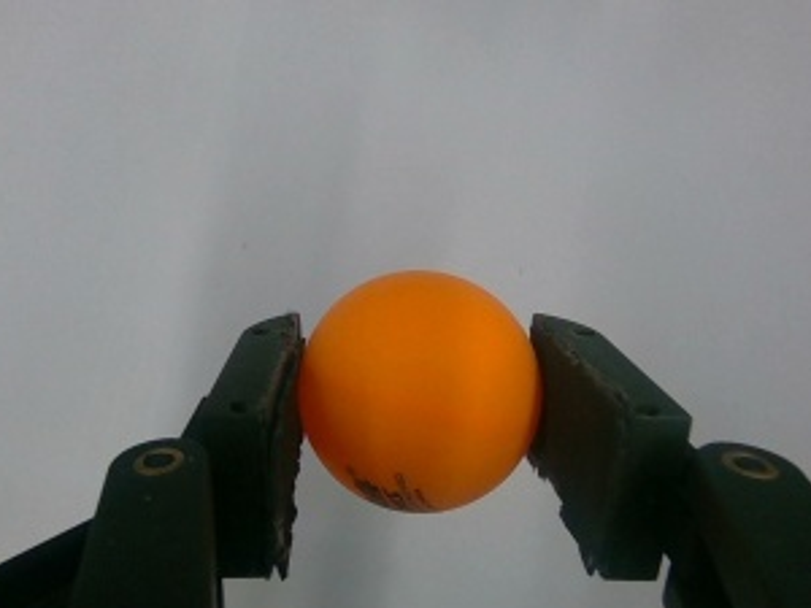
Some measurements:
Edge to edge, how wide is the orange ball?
~3.4 cm

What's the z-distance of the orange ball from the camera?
~7.5 cm

